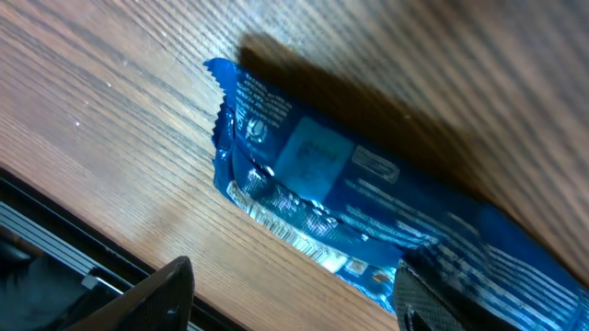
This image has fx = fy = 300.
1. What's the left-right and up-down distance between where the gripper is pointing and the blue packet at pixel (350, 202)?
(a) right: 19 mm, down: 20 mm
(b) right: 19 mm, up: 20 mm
(b) right: 19 mm, up: 20 mm
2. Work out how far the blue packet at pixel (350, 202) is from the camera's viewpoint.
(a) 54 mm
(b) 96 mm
(b) 96 mm
